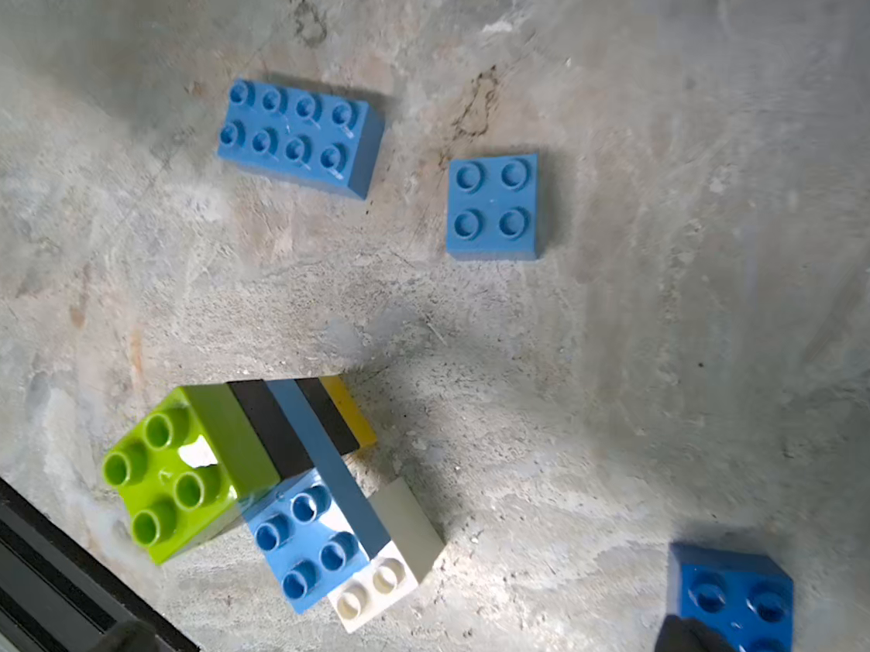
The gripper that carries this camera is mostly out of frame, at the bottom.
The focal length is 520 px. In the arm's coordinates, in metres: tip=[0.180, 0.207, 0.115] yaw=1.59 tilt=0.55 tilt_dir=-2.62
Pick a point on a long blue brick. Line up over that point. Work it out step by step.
Long blue brick: at (319, 447)
Going straight down, the gripper lands at: (483, 495)
Error right in the picture ≈ -0.046 m
Error up in the picture ≈ 0.022 m
Picture right, in the arm's axes = (cos(yaw), sin(yaw)) = (cos(1.59), sin(1.59)) = (-0.019, 1.000)
Picture up, in the arm's axes = (-sin(yaw), cos(yaw)) = (-1.000, -0.019)
Move = error right × picture right + error up × picture up = -0.046 × (-0.019, 1.000) + 0.022 × (-1.000, -0.019) = (-0.021, -0.046) m
Target = tip + move = (0.180, 0.207) + (-0.021, -0.046) = (0.159, 0.161) m
Distance to move = √((-0.021)² + (-0.046)²) = 0.051 m
Already lined up (within 0.02 m)? 0.051 ≥ 0.02, so no
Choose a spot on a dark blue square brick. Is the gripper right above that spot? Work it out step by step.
Dark blue square brick: at (727, 589)
Going straight down, the gripper lands at: (483, 495)
Error right in the picture ≈ 0.079 m
Error up in the picture ≈ -0.019 m
Picture right, in the arm's axes = (cos(yaw), sin(yaw)) = (cos(1.59), sin(1.59)) = (-0.019, 1.000)
Picture up, in the arm's axes = (-sin(yaw), cos(yaw)) = (-1.000, -0.019)
Move = error right × picture right + error up × picture up = 0.079 × (-0.019, 1.000) + (-0.019) × (-1.000, -0.019) = (0.017, 0.079) m
Target = tip + move = (0.180, 0.207) + (0.017, 0.079) = (0.197, 0.286) m
Distance to move = √(0.017² + 0.079²) = 0.081 m
Lined up (within 0.02 m)? 0.081 ≥ 0.02, so no
